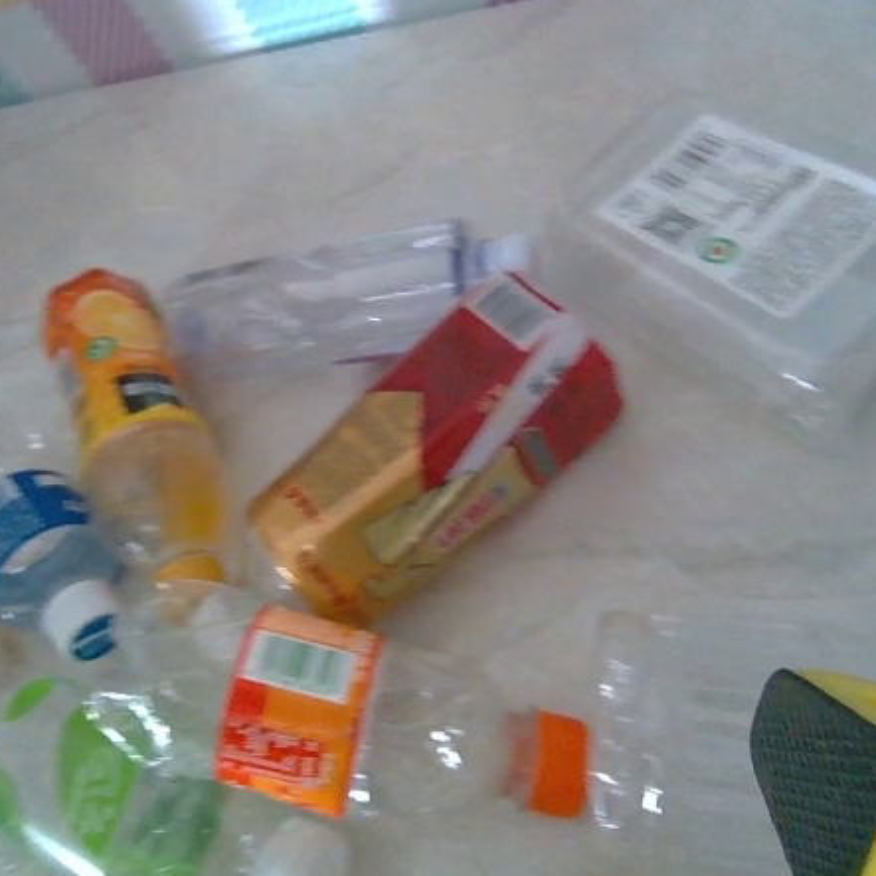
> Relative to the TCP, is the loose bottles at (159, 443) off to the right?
No
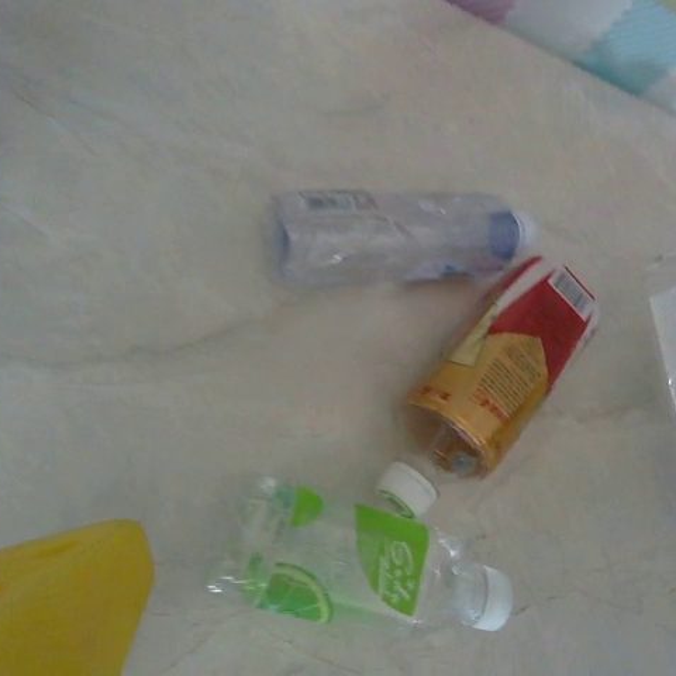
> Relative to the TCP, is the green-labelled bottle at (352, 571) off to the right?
No
